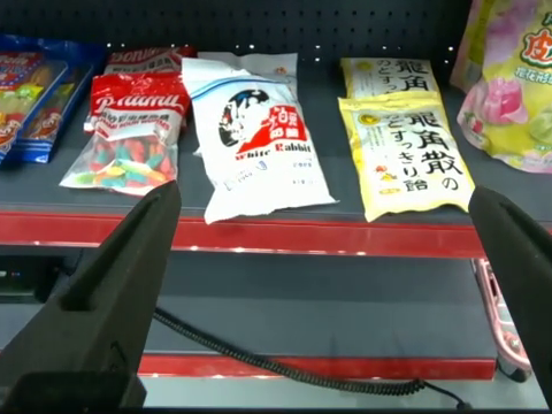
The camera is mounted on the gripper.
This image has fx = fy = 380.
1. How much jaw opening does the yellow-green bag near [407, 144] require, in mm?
about 105mm
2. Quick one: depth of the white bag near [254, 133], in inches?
about 13.7in
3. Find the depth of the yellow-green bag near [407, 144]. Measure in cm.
about 36.7cm
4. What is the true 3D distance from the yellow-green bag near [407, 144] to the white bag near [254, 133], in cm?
about 14.7cm
